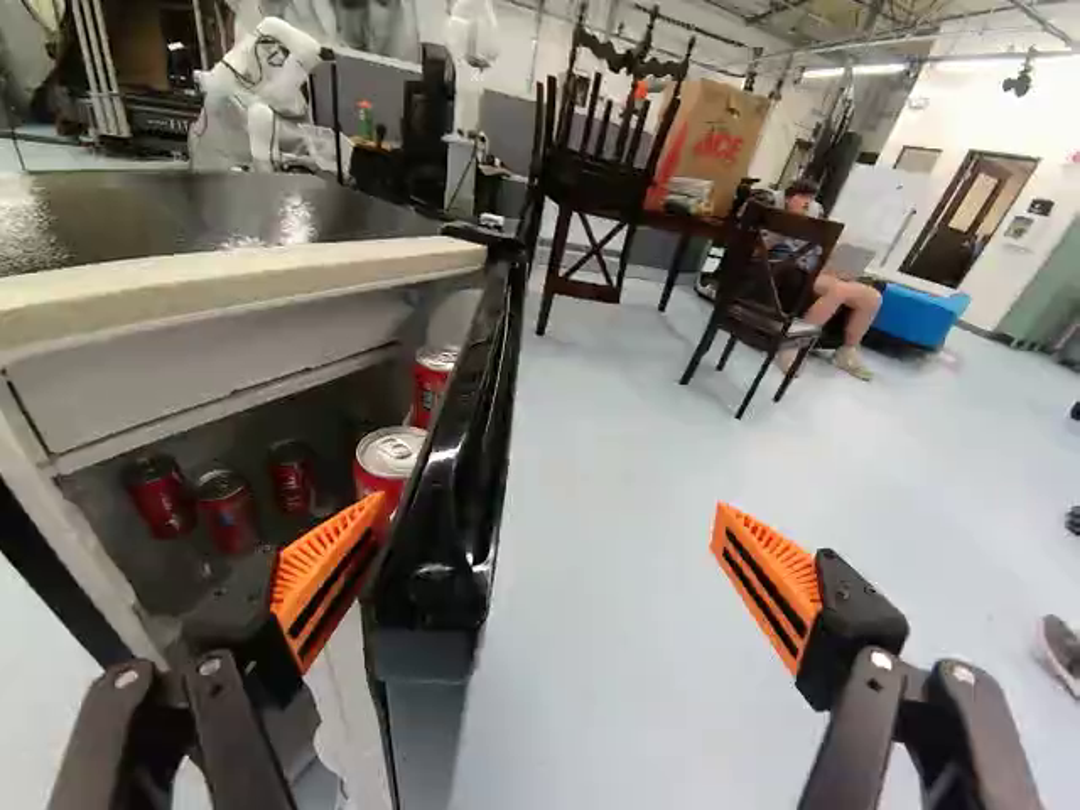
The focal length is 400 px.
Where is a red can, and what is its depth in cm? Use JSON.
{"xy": [156, 485], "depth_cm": 46.5}
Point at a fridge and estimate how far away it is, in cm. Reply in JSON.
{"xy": [159, 363], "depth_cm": 31.8}
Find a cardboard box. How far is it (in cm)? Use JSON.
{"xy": [718, 125], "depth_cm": 217.6}
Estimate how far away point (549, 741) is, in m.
0.74
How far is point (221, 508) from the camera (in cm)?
47.0
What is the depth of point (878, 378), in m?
2.94
